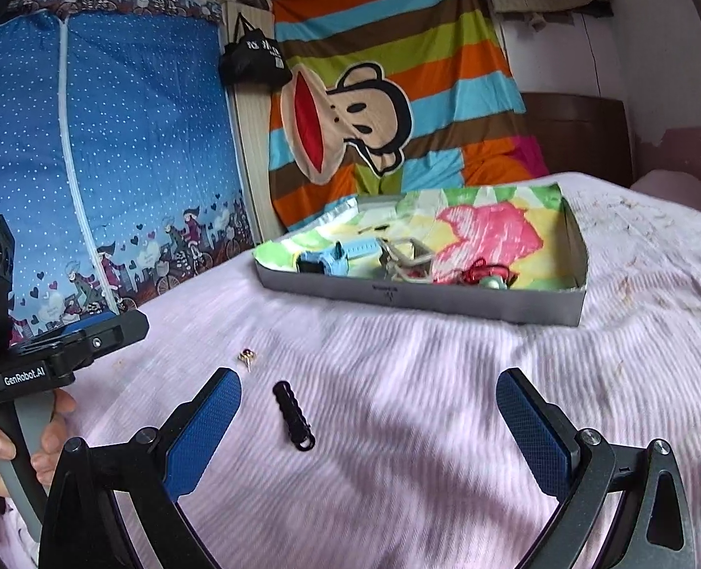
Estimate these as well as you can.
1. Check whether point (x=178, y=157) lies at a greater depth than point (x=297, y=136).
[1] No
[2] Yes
1
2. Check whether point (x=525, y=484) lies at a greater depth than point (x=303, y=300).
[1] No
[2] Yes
1
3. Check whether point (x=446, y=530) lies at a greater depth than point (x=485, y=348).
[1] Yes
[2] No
2
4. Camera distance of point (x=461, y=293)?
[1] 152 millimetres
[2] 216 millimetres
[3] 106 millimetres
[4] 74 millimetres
2
